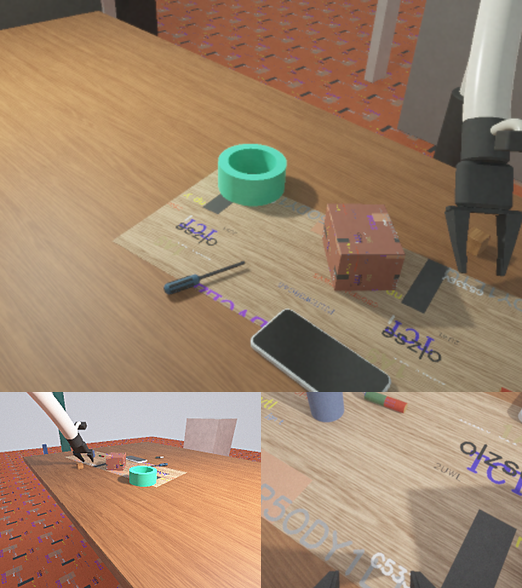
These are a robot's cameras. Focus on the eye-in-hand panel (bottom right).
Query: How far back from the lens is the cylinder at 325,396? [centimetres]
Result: Roughly 21.1 cm from the viewpoint.
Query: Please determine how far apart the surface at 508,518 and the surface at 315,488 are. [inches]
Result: Roughly 6.1 in.
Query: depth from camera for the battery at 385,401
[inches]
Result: It's roughly 9.7 in from the lens.
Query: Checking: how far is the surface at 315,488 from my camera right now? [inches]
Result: The surface at 315,488 sits about 7.9 in away.
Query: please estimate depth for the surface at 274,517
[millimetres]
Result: Approximately 186 mm.
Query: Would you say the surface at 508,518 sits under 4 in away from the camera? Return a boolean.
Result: False
